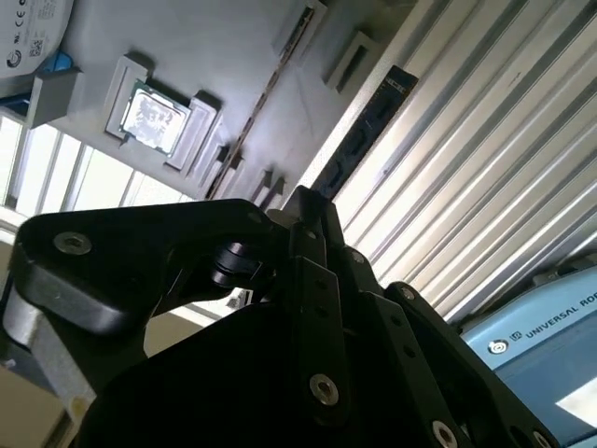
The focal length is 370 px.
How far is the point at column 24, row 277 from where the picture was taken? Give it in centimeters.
6.6
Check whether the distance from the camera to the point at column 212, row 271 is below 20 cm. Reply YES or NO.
YES
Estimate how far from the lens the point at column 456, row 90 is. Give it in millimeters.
245
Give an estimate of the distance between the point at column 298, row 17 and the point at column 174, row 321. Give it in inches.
11.2
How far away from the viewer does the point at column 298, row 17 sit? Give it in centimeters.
21.2
